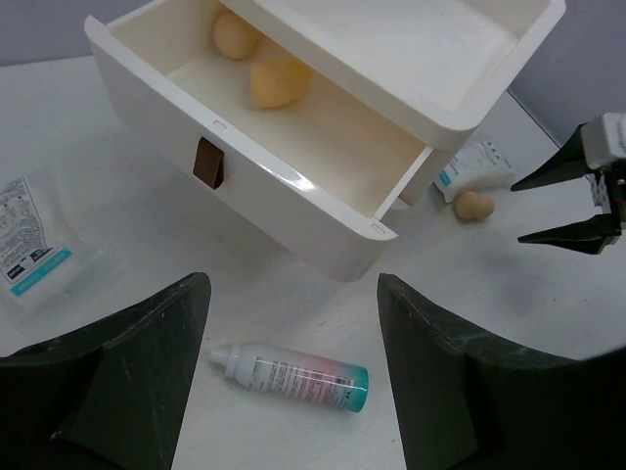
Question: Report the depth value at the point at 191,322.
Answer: About 12.9 centimeters.

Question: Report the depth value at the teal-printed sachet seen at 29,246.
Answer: About 36.4 centimeters.

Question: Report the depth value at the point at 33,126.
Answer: About 48.0 centimeters.

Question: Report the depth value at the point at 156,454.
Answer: About 10.1 centimeters.

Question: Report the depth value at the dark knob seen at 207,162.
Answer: About 26.7 centimeters.

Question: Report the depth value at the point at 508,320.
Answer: About 48.6 centimeters.

